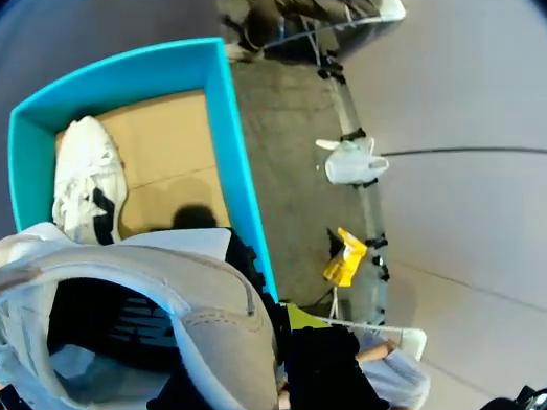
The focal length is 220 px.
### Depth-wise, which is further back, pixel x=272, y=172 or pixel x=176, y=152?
It would be pixel x=272, y=172.

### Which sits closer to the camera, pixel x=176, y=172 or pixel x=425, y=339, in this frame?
Pixel x=176, y=172, it seems.

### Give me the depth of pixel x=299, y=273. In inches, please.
Approximately 52.9 inches.

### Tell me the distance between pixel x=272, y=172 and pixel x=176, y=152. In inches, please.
Looks like 36.2 inches.

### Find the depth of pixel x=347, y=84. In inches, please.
Estimated at 51.9 inches.

